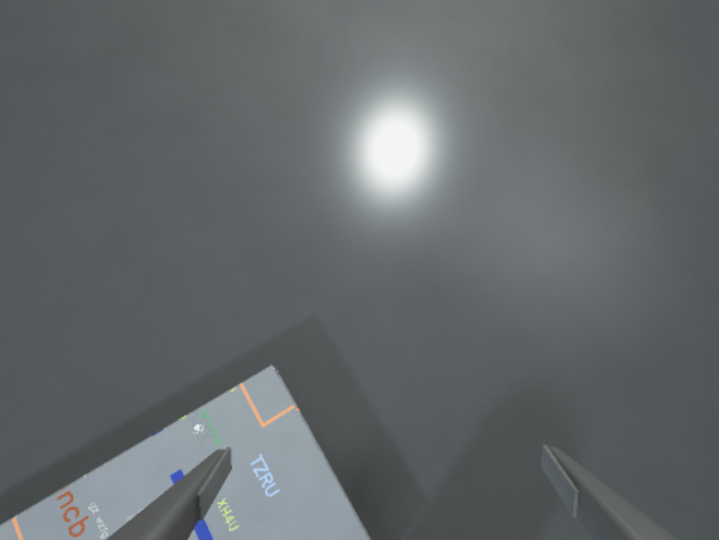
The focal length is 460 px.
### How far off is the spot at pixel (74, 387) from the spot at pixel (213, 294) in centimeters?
12

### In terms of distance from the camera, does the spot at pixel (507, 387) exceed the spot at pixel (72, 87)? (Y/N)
N

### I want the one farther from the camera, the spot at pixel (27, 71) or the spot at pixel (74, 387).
spot at pixel (27, 71)

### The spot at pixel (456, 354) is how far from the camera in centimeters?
37

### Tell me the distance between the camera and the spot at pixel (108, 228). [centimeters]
40

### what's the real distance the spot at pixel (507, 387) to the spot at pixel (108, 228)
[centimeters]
36

